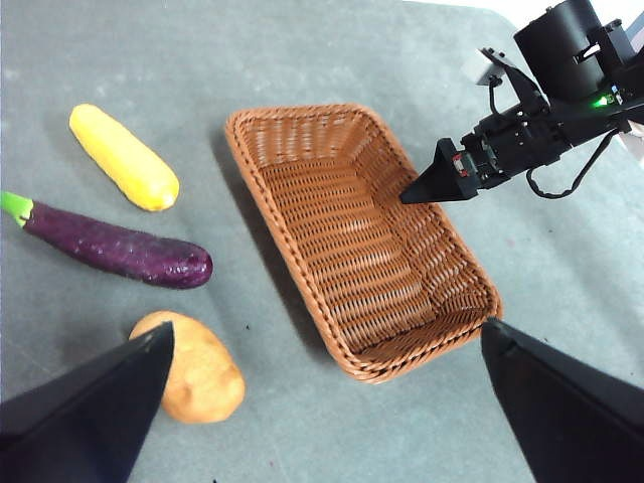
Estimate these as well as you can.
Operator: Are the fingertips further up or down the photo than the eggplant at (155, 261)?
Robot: In the photo, the fingertips appear further down.
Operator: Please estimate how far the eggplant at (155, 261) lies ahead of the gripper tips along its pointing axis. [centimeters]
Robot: Along the tool axis, the eggplant at (155, 261) sits beyond the tool tip by 22.9 centimeters.
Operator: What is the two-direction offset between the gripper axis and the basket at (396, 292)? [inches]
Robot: To line the gripper up with the basket at (396, 292) in its own frame, it should move 2.8 inches right and 5.8 inches down.
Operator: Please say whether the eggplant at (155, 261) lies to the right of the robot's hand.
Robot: No.
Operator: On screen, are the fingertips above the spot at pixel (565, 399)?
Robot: Yes.
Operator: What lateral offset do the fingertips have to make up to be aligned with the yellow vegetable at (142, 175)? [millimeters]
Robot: I need to move sideways to line up with the yellow vegetable at (142, 175), and the move is 167 millimeters left.
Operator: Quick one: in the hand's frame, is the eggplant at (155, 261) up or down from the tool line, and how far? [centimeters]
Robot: For the arm to point straight at the eggplant at (155, 261), its up/down shift in gripper coordinates is 7.3 centimeters down.
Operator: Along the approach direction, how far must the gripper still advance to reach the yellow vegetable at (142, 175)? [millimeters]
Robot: Only counting the approach direction, the yellow vegetable at (142, 175) is forward of the fingertip plane by 289 millimeters.
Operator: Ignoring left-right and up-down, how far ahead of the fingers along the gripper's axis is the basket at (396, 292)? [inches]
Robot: The gripper's remaining advance to be level with the basket at (396, 292) is 12.5 inches.
